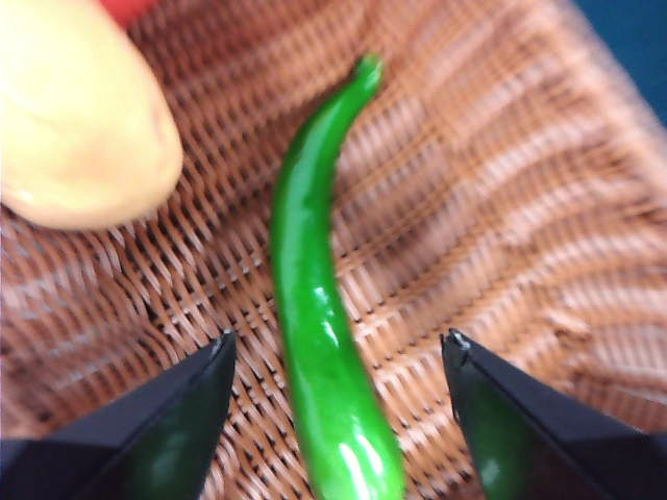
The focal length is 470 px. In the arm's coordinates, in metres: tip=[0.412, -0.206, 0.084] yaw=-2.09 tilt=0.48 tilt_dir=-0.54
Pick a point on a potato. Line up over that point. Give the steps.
Potato: at (91, 150)
Going straight down, the gripper lands at: (344, 352)
Error right in the image ~ -0.072 m
Error up in the image ~ 0.060 m
Image right, in the arm's axes = (cos(yaw), sin(yaw)) = (cos(-2.09), sin(-2.09)) = (-0.496, -0.868)
Image up, in the arm's axes = (-sin(yaw), cos(yaw)) = (0.868, -0.496)
Move = error right * image right + error up * image up = -0.072 * (-0.496, -0.868) + 0.060 * (0.868, -0.496) = (0.088, 0.033) m
Goal = tip + move = (0.412, -0.206) + (0.088, 0.033) = (0.500, -0.173) m
Distance to move = sqrt(0.088**2 + 0.033**2) = 0.094 m
Lined up before moving (within 0.02 m)? 0.094 >= 0.02, so no
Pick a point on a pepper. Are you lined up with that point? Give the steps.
Pepper: at (350, 452)
Going straight down, the gripper lands at: (344, 352)
Error right in the image ~ 0.002 m
Error up in the image ~ -0.031 m
Image right, in the arm's axes = (cos(yaw), sin(yaw)) = (cos(-2.09), sin(-2.09)) = (-0.496, -0.868)
Image up, in the arm's axes = (-sin(yaw), cos(yaw)) = (0.868, -0.496)
Move = error right * image right + error up * image up = 0.002 * (-0.496, -0.868) + (-0.031) * (0.868, -0.496) = (-0.028, 0.014) m
Goal = tip + move = (0.412, -0.206) + (-0.028, 0.014) = (0.384, -0.192) m
Distance to move = sqrt((-0.028)**2 + 0.014**2) = 0.031 m
Lined up (within 0.02 m)? 0.031 >= 0.02, so no
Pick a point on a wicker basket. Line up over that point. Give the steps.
Wicker basket: at (501, 214)
Going straight down, the gripper lands at: (344, 352)
Error right in the image ~ 0.061 m
Error up in the image ~ 0.050 m
Image right, in the arm's axes = (cos(yaw), sin(yaw)) = (cos(-2.09), sin(-2.09)) = (-0.496, -0.868)
Image up, in the arm's axes = (-sin(yaw), cos(yaw)) = (0.868, -0.496)
Move = error right * image right + error up * image up = 0.061 * (-0.496, -0.868) + 0.050 * (0.868, -0.496) = (0.013, -0.078) m
Goal = tip + move = (0.412, -0.206) + (0.013, -0.078) = (0.425, -0.284) m
Distance to move = sqrt(0.013**2 + (-0.078)**2) = 0.079 m
Lined up before moving (within 0.02 m)? 0.079 >= 0.02, so no
